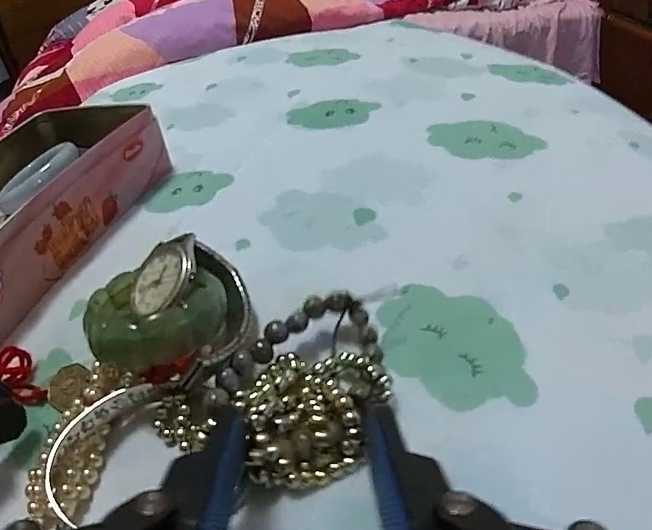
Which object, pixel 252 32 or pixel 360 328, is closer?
pixel 360 328

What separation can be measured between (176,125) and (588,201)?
291 mm

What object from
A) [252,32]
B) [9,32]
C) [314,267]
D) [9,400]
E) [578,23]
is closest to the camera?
[9,400]

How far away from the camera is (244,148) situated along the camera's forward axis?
277 millimetres

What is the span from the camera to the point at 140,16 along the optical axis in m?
0.981

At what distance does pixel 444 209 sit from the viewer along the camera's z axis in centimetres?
20.4

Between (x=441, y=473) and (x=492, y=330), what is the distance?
7.7 centimetres

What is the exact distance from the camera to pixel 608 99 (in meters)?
0.268

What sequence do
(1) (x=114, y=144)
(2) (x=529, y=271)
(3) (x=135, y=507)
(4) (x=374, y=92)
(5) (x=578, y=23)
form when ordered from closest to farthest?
(3) (x=135, y=507) → (2) (x=529, y=271) → (1) (x=114, y=144) → (4) (x=374, y=92) → (5) (x=578, y=23)

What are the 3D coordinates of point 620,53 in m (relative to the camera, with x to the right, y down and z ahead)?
(0.972, -0.721, 1.106)

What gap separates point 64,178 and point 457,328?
20.2 centimetres

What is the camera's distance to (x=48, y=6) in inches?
89.54

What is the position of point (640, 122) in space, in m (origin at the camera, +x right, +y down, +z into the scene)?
(0.219, -0.105, 0.241)

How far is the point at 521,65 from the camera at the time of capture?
1.042 ft

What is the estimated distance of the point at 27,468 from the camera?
12.9 centimetres

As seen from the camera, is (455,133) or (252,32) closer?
(455,133)

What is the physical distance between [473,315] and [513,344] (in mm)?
19

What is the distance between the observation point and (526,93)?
280 millimetres

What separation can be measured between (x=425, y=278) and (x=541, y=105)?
0.183 m

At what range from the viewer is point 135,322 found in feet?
0.456

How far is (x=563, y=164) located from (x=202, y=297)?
197 mm

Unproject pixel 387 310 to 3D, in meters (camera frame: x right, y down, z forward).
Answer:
(0.023, 0.017, 0.166)
